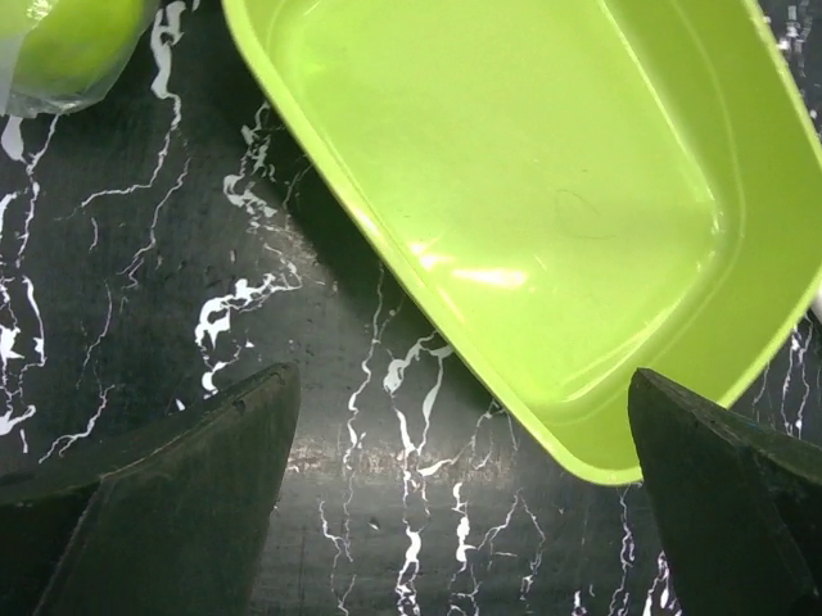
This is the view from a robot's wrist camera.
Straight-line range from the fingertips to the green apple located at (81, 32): 18.9 centimetres.
